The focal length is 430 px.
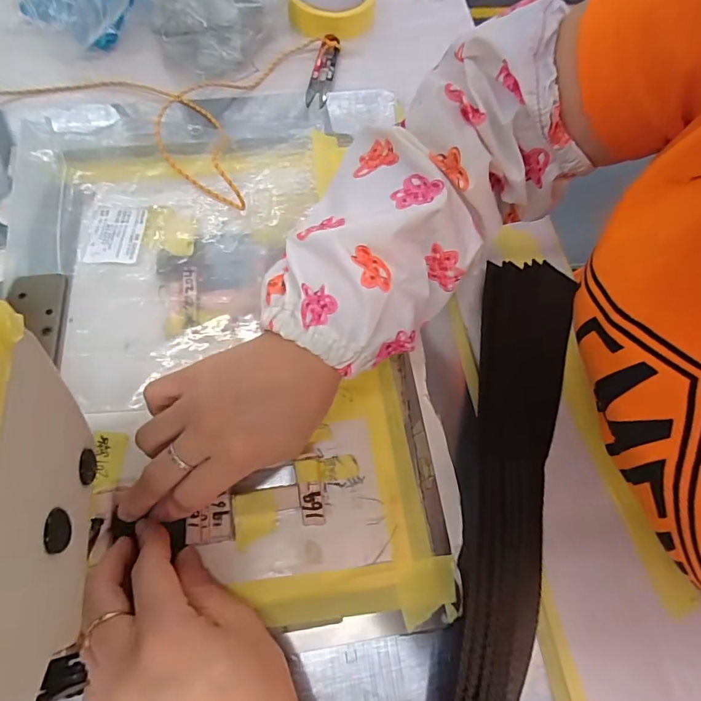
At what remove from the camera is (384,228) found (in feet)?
0.770

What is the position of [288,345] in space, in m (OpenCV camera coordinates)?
(-0.034, -0.003, 0.234)

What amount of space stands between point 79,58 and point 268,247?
0.316m

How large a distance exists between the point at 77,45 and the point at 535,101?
1.465 ft

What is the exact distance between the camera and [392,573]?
25.0 centimetres

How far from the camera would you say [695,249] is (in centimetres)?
19.3

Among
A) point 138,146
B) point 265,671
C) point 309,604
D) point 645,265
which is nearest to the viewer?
point 265,671

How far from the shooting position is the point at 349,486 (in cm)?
27.2

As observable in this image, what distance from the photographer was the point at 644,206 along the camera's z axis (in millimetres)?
212

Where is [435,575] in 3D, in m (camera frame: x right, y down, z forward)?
(0.049, 0.131, 0.252)

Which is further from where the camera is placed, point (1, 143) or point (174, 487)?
point (1, 143)

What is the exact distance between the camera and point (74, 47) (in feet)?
1.406

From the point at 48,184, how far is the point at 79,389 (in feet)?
0.614

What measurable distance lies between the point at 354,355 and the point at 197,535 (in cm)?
13.7

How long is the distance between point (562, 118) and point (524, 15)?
0.060 metres

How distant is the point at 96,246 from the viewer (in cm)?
33.2

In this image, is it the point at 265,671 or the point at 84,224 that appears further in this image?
the point at 84,224

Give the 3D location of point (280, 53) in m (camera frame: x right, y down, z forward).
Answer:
(-0.073, -0.308, 0.451)

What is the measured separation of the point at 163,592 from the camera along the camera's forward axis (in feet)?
0.652

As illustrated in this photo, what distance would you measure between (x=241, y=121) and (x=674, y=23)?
326 mm

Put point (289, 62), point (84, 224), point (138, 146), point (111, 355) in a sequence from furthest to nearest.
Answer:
point (289, 62), point (138, 146), point (84, 224), point (111, 355)

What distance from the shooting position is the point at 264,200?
1.158 ft
